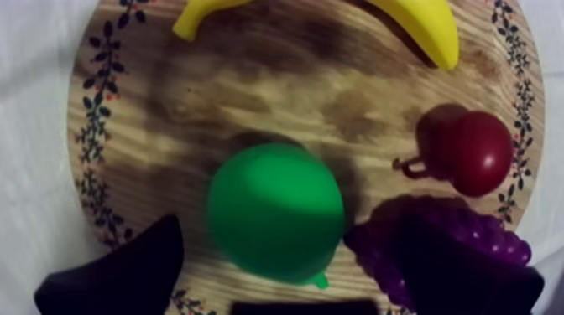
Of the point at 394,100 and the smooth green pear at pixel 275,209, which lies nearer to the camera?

The smooth green pear at pixel 275,209 is in front.

